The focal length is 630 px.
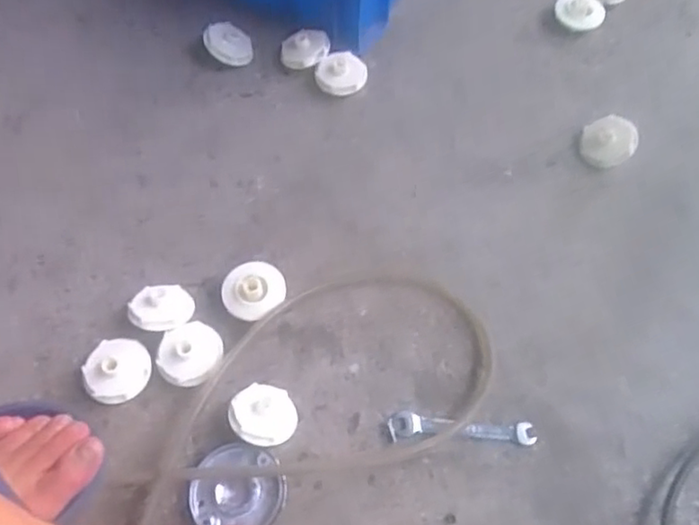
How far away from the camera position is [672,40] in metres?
0.745

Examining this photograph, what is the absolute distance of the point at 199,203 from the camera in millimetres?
625

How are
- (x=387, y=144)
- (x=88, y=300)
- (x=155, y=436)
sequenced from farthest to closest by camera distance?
(x=387, y=144) → (x=88, y=300) → (x=155, y=436)

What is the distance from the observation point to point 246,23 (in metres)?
0.718

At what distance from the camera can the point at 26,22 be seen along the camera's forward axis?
29.41 inches

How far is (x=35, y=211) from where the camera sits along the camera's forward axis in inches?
24.45

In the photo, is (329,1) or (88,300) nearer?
(88,300)

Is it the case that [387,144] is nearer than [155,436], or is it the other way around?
[155,436]

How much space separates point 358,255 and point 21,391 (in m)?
0.317

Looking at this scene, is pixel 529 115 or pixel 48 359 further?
pixel 529 115

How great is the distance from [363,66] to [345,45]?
42 millimetres

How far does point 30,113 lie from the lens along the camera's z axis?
67.3cm

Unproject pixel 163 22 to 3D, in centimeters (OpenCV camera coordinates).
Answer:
(-22.1, -28.5, 74.4)

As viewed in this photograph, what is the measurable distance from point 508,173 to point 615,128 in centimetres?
11.4

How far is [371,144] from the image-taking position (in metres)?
0.662

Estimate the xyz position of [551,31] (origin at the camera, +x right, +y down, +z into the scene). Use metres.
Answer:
(0.240, -0.274, 0.745)

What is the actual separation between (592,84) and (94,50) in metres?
0.574

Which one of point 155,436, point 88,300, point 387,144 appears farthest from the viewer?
point 387,144

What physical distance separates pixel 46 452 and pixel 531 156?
1.739ft

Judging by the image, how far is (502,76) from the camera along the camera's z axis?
718 mm

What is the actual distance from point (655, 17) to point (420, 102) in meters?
0.327

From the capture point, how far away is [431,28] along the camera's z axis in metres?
0.763

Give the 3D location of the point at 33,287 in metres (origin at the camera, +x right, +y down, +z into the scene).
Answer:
(-0.295, 0.023, 0.585)
